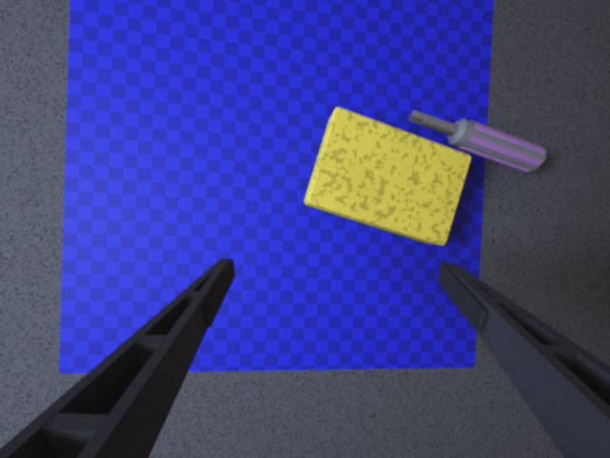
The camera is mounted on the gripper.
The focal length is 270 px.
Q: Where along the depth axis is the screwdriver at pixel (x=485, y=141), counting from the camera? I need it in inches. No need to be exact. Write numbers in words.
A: Eight inches.
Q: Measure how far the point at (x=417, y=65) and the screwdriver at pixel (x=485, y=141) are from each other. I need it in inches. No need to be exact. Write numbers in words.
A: Three inches.
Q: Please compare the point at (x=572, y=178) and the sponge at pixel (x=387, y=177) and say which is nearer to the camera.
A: The sponge at pixel (x=387, y=177).
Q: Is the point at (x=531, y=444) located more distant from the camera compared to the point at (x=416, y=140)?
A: Yep.
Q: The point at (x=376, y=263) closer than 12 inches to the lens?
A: Yep.
